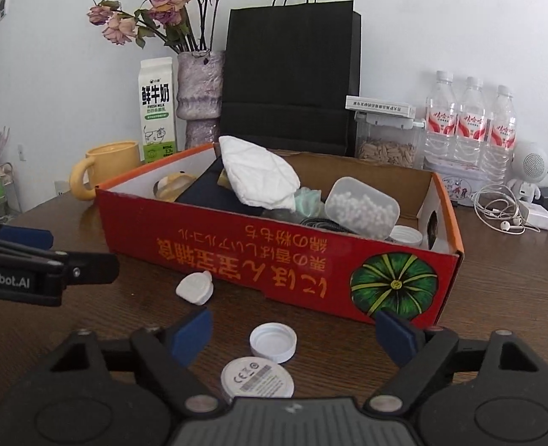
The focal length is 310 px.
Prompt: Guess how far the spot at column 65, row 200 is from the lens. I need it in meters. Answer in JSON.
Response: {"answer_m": 0.465}

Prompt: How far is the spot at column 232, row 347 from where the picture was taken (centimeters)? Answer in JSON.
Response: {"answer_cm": 19.8}

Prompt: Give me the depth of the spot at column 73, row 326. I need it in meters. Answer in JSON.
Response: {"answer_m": 0.203}

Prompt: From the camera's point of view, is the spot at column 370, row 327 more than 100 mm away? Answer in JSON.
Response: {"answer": true}

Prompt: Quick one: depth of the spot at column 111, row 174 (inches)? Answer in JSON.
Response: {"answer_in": 17.6}

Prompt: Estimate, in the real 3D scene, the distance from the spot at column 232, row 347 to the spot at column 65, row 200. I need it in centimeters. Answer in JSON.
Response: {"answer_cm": 45.1}

